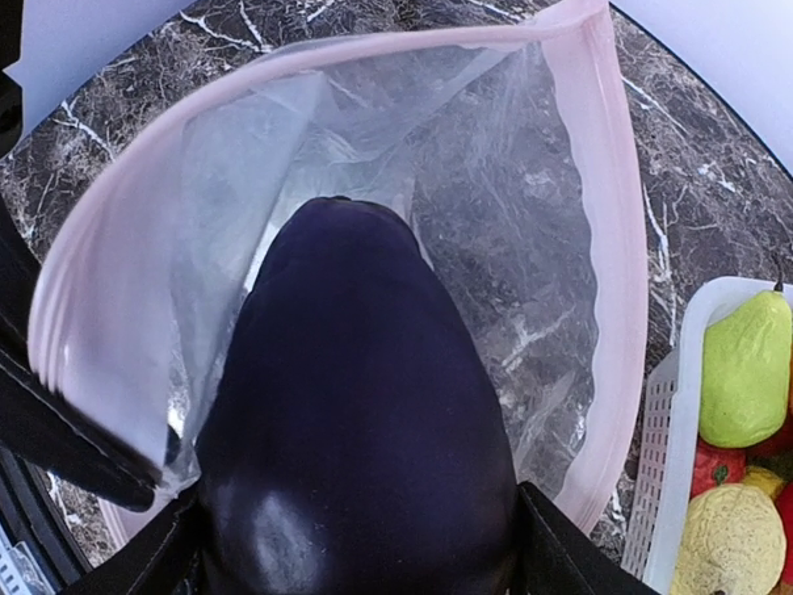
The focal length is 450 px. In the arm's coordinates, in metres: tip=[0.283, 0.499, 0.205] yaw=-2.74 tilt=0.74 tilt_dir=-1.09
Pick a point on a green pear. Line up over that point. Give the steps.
Green pear: at (747, 344)
Going straight down, the gripper lands at: (362, 508)
Offset right in the image ~ 0.185 m
Offset up in the image ~ 0.039 m
Image right, in the arm's axes = (cos(yaw), sin(yaw)) = (cos(-2.74), sin(-2.74)) = (-0.920, -0.391)
Image up, in the arm's axes = (-sin(yaw), cos(yaw)) = (0.391, -0.920)
Move = offset right * image right + offset up * image up = 0.185 * (-0.920, -0.391) + 0.039 * (0.391, -0.920) = (-0.155, -0.108) m
Goal = tip + move = (0.283, 0.499) + (-0.155, -0.108) = (0.128, 0.391) m
Length of the move = sqrt((-0.155)**2 + (-0.108)**2) = 0.189 m
Already lined up (within 0.02 m)? 0.189 >= 0.02, so no
